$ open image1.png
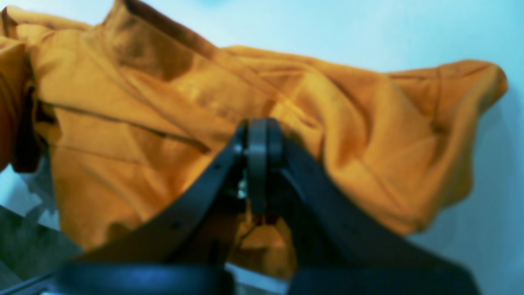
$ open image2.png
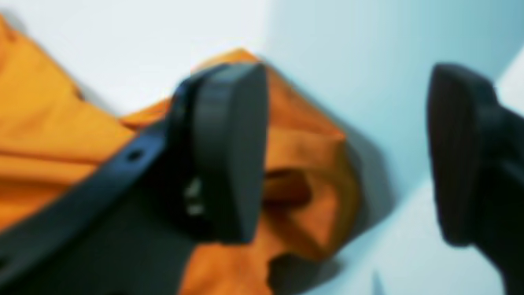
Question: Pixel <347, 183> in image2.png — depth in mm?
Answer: That's 225 millimetres.

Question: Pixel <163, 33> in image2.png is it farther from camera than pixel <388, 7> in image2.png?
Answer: yes

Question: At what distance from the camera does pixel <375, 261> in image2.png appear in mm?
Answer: Close to 224 millimetres.

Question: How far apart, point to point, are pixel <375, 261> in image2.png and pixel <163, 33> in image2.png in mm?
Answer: ~210 millimetres

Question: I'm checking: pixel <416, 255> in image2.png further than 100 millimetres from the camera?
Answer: yes

